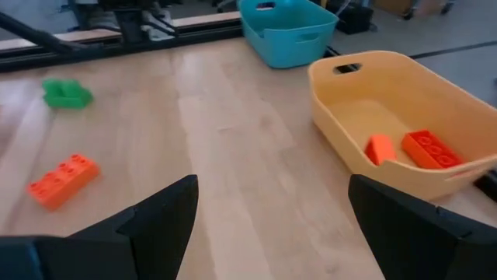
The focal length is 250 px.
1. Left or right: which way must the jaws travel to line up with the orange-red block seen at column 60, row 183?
left
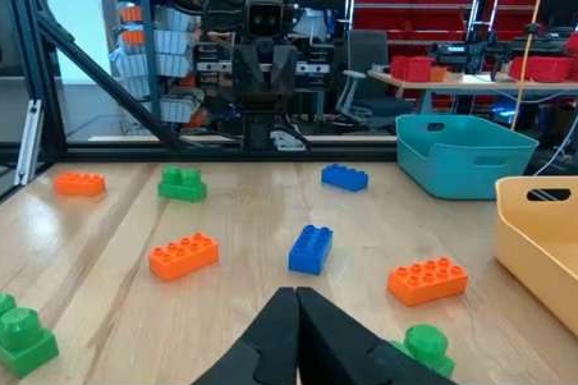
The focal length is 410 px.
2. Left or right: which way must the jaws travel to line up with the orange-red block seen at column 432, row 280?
right
